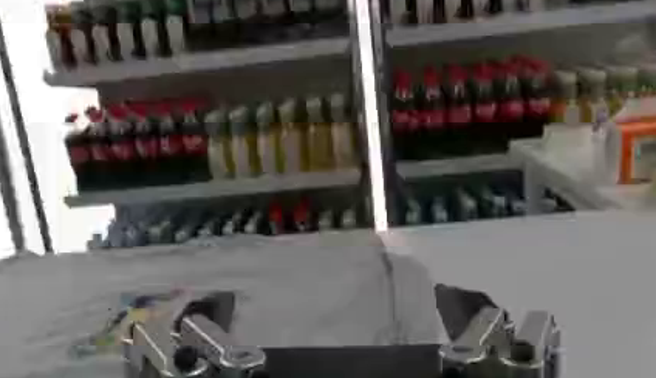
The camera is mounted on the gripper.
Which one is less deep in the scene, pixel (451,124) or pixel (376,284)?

pixel (376,284)

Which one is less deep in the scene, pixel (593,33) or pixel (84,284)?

pixel (84,284)

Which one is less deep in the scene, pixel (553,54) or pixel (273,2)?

pixel (273,2)

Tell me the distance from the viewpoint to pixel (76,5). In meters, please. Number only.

1.46

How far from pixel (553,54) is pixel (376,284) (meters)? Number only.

1.41

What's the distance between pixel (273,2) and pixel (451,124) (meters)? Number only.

0.59

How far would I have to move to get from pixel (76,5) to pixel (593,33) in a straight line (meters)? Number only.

1.58

